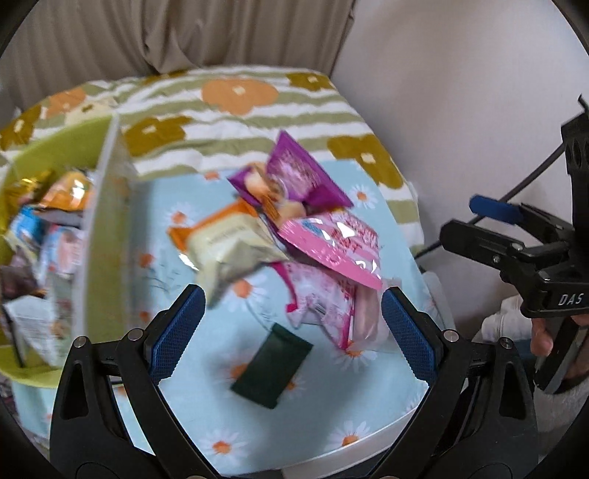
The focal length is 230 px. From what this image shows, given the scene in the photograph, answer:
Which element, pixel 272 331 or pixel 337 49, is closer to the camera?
pixel 272 331

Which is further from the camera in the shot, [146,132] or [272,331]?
[146,132]

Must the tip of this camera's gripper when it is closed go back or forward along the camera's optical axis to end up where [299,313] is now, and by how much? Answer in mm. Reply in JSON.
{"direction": "forward", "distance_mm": 116}

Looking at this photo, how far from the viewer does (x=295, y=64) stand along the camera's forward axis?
1073 millimetres

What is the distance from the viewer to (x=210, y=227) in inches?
9.08

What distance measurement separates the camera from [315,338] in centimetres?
24.5

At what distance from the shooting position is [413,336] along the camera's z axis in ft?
0.242

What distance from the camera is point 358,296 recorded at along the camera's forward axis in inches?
10.46

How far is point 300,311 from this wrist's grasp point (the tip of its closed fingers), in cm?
12.5

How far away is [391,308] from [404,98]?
0.926 metres

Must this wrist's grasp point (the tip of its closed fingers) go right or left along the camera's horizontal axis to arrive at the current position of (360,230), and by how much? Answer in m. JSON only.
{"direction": "right", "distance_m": 0.078}

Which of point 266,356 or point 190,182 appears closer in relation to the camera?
point 266,356

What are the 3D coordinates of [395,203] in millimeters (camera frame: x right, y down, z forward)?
(315, -73, 648)

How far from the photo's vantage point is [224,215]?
0.246 meters

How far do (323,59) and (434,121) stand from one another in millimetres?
828

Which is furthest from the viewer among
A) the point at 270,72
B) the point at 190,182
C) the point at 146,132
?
the point at 270,72

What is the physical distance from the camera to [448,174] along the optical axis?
2.062ft

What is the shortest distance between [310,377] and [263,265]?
0.496 ft

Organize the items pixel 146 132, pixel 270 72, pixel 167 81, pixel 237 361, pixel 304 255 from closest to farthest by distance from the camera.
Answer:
pixel 237 361
pixel 304 255
pixel 146 132
pixel 167 81
pixel 270 72

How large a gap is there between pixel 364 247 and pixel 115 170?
11.75 inches

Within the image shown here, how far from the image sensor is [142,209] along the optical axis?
0.284 metres

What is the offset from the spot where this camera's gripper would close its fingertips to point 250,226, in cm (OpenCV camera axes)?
(-4.8, -3.5, 12.1)

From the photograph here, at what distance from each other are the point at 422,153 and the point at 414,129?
0.338 ft

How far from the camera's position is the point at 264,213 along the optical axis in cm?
29.9

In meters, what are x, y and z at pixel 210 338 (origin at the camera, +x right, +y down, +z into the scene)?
(-0.094, 0.125, 0.221)

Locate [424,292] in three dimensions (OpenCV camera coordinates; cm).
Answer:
(19.5, 9.7, 28.8)

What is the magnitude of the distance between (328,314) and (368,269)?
2.57 inches
